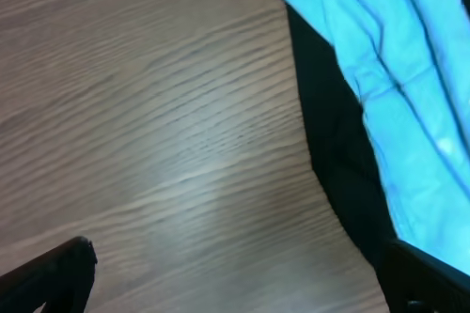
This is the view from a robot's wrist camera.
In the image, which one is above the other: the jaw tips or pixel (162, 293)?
The jaw tips
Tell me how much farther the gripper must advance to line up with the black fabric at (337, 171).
176 millimetres
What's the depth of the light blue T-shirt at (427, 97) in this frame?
267 millimetres
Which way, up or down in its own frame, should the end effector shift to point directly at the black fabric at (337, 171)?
Down
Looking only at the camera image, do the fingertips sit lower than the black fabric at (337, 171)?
Yes
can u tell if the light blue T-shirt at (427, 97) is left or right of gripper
Right
